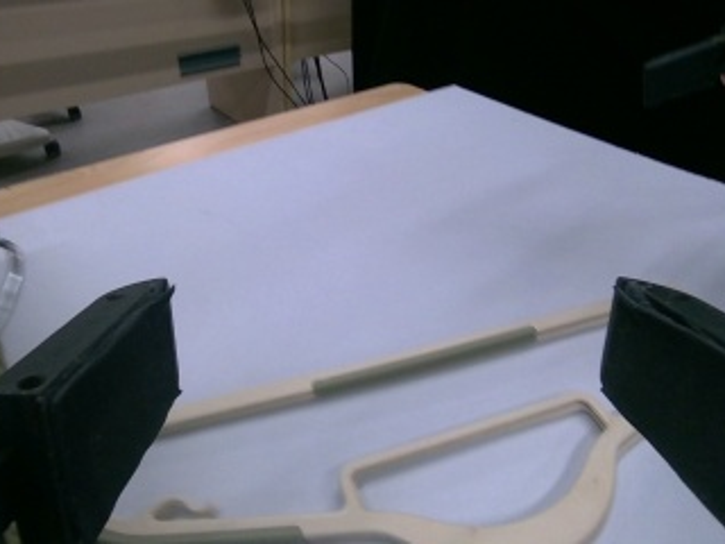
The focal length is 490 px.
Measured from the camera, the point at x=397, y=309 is 35 cm away.
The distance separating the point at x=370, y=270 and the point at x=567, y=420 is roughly 17 cm.
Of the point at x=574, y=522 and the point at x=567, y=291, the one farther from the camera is the point at x=567, y=291.
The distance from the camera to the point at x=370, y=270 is 38 cm.
